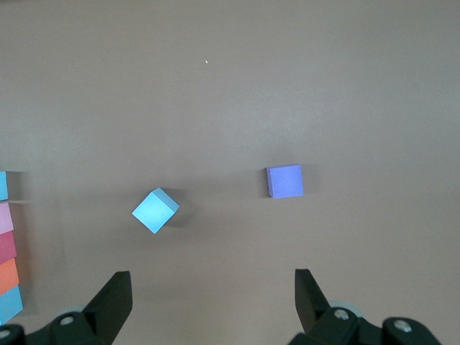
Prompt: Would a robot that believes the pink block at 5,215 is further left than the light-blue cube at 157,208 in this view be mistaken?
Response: no

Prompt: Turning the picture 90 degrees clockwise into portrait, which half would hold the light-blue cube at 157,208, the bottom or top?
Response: top

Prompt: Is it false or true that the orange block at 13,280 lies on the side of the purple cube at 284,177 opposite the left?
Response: false

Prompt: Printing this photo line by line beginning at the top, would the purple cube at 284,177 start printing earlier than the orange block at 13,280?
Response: yes

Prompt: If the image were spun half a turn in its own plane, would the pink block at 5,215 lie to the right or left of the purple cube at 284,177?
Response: right

